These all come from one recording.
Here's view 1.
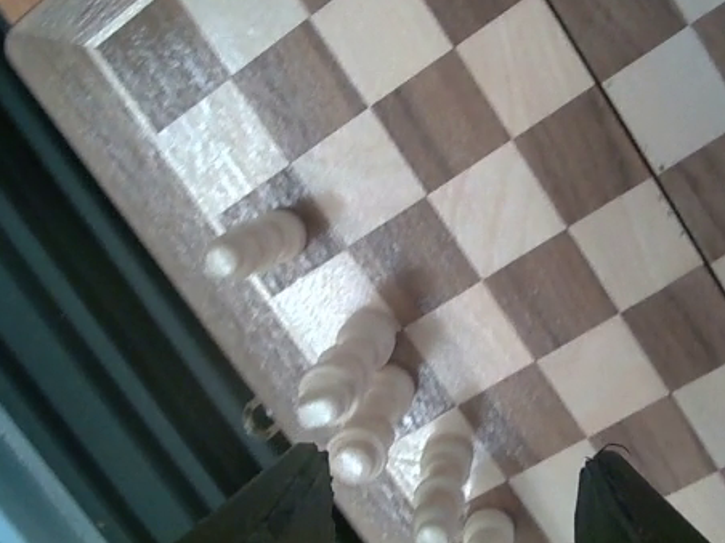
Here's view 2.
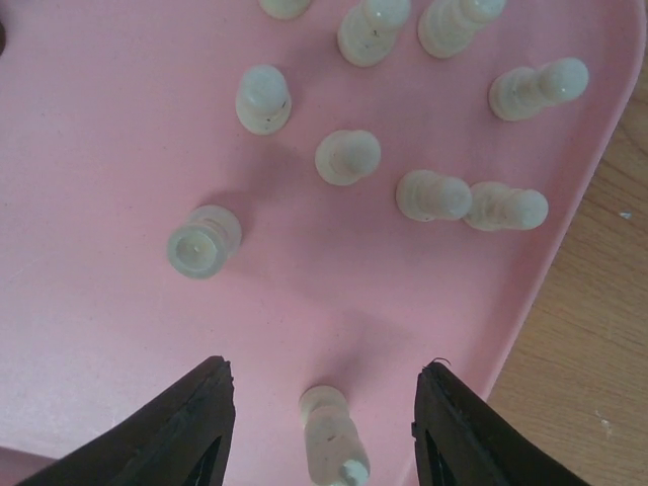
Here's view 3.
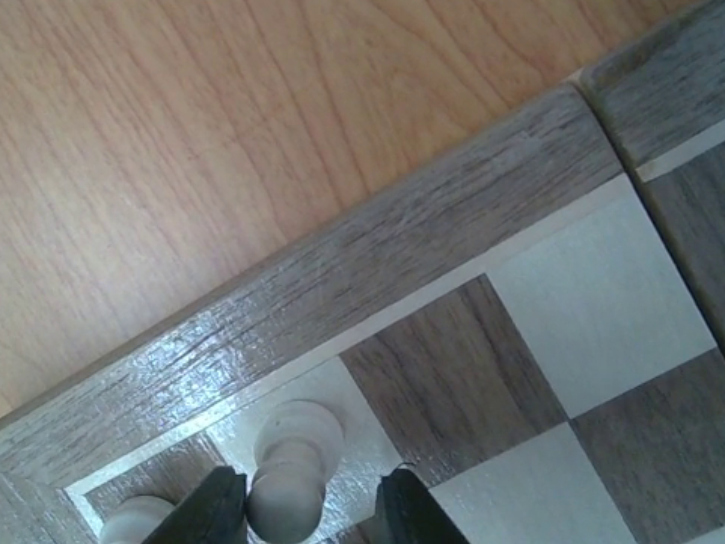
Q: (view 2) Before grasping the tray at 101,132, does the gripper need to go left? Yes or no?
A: yes
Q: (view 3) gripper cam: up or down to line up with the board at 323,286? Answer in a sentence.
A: It has to go up to point at the board at 323,286.
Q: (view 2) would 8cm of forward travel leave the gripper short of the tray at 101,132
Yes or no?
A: no
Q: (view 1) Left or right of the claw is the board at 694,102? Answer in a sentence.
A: For the board at 694,102, it's right.
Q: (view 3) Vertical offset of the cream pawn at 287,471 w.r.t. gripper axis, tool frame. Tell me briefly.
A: Around 0.6cm up, I think.
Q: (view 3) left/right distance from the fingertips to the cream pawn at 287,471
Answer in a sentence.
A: My estimate is 0.5cm left.
